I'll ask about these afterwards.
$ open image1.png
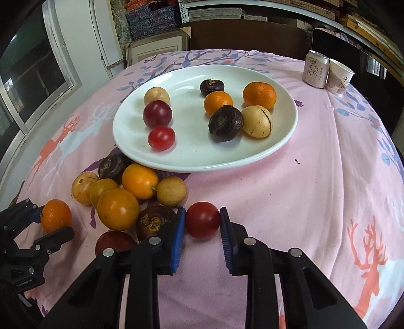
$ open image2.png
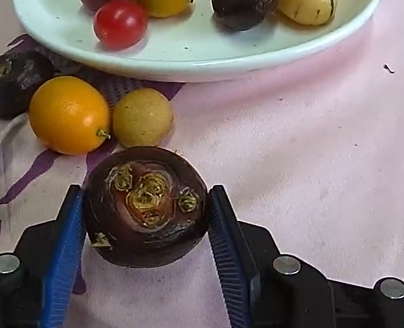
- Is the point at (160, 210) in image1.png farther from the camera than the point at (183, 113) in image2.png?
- no
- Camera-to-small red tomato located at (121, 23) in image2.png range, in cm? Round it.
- roughly 18 cm
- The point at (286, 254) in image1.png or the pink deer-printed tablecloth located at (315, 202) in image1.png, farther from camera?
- the pink deer-printed tablecloth located at (315, 202) in image1.png
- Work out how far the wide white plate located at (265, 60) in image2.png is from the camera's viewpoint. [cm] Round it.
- roughly 15 cm
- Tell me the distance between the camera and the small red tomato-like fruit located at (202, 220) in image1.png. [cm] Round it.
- roughly 11 cm
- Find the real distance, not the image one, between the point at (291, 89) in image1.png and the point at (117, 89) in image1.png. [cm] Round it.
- roughly 43 cm
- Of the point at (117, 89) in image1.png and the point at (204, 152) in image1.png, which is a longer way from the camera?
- the point at (117, 89) in image1.png
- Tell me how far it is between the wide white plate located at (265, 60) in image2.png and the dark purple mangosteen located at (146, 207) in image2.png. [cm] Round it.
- roughly 8 cm
